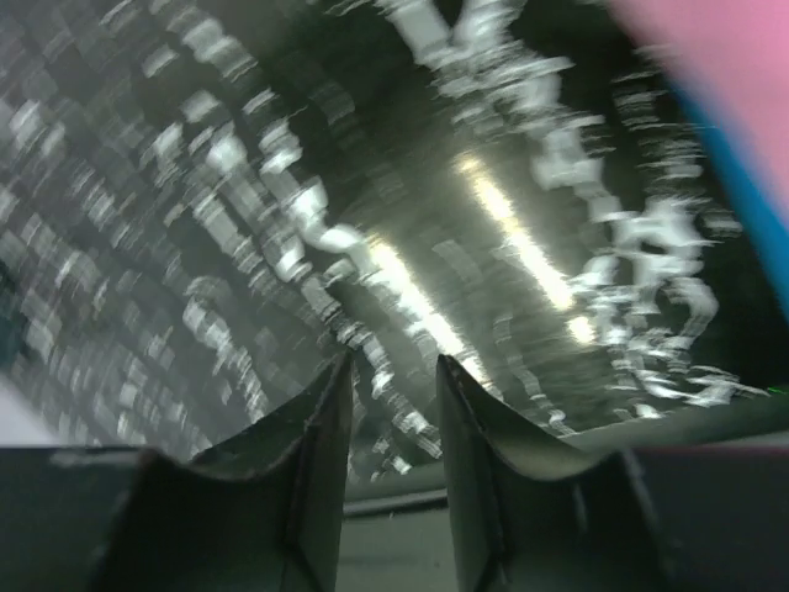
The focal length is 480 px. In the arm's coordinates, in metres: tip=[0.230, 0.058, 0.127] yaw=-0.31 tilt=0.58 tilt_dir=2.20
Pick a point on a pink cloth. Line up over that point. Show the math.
Pink cloth: at (727, 43)
Where the gripper would land: (508, 229)
Error right in the image ≈ 0.070 m
Error up in the image ≈ 0.083 m
Image right, in the arm's axes = (cos(yaw), sin(yaw)) = (cos(-0.31), sin(-0.31)) = (0.952, -0.305)
Image up, in the arm's axes = (-sin(yaw), cos(yaw)) = (0.305, 0.952)
Move = error right × image right + error up × image up = 0.070 × (0.952, -0.305) + 0.083 × (0.305, 0.952) = (0.092, 0.058) m
New position = tip + move = (0.230, 0.058) + (0.092, 0.058) = (0.322, 0.116) m
Distance to move = √(0.092² + 0.058²) = 0.109 m
Lined up already (within 0.02 m)? 0.109 ≥ 0.02, so no
